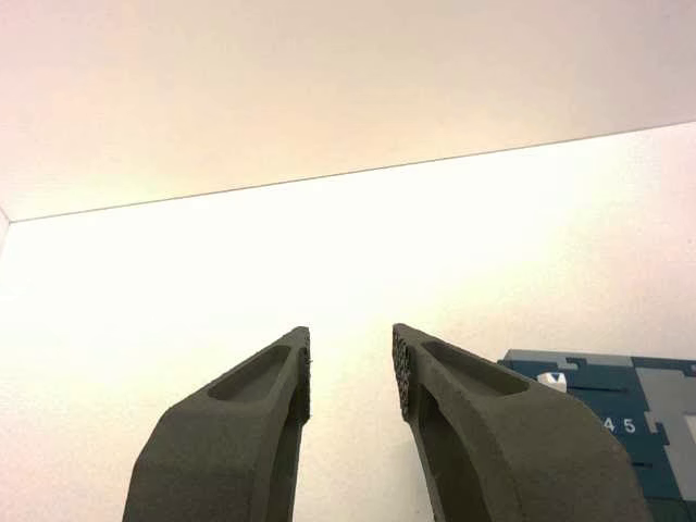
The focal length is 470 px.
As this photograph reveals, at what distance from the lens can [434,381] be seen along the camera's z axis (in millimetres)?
102

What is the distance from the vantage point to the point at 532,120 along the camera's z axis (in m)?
0.629

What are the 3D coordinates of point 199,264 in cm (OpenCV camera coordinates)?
(-16.9, 0.4, 52.7)

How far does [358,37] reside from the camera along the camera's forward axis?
0.500 meters

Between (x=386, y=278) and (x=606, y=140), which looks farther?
(x=606, y=140)

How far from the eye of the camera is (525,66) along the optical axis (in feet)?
1.866

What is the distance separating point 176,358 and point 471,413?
0.421 metres

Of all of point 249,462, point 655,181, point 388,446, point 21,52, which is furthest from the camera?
point 655,181

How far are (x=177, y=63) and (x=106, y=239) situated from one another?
0.225 m

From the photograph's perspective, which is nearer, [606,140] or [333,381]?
[333,381]

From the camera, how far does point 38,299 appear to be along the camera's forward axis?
0.493m

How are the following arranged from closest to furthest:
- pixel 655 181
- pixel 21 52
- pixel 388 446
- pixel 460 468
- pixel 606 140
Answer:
1. pixel 460 468
2. pixel 388 446
3. pixel 21 52
4. pixel 655 181
5. pixel 606 140

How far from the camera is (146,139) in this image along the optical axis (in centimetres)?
53.1

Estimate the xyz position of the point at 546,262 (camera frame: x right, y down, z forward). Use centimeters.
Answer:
(21.9, 0.2, 53.5)

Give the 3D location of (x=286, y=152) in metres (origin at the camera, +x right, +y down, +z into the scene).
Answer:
(-0.077, -0.135, 0.585)

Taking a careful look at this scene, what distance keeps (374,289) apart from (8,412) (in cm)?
37.3

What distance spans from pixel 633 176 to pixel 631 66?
0.135 meters

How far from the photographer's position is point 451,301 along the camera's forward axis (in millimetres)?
499

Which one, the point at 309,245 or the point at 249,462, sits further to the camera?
the point at 309,245

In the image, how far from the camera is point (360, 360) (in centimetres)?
45.5

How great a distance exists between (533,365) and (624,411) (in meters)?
0.070

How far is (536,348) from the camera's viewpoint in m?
0.466

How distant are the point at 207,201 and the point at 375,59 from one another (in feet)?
0.870
